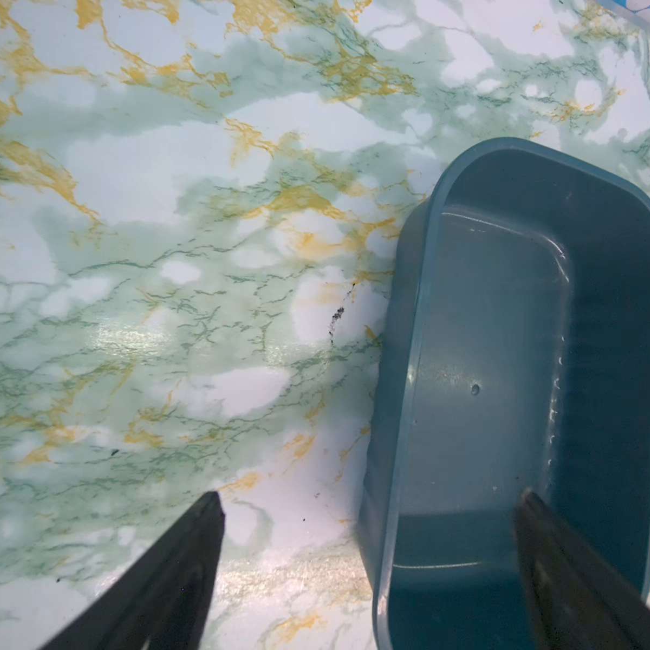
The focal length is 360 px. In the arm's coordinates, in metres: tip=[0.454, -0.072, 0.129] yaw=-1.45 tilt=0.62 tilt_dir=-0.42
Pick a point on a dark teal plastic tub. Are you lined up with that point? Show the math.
Dark teal plastic tub: at (522, 387)
Where the gripper would land if lowered straight down: (290, 412)
Offset right in the image ≈ 0.157 m
Offset up in the image ≈ 0.005 m
Image right, in the arm's axes = (cos(yaw), sin(yaw)) = (cos(-1.45), sin(-1.45)) = (0.121, -0.993)
Image up, in the arm's axes = (-sin(yaw), cos(yaw)) = (0.993, 0.121)
Move = offset right × image right + offset up × image up = 0.157 × (0.121, -0.993) + 0.005 × (0.993, 0.121) = (0.024, -0.155) m
New position = tip + move = (0.454, -0.072) + (0.024, -0.155) = (0.478, -0.227) m
Distance to move = √(0.024² + (-0.155)²) = 0.157 m
Lined up (within 0.02 m)? 0.157 ≥ 0.02, so no
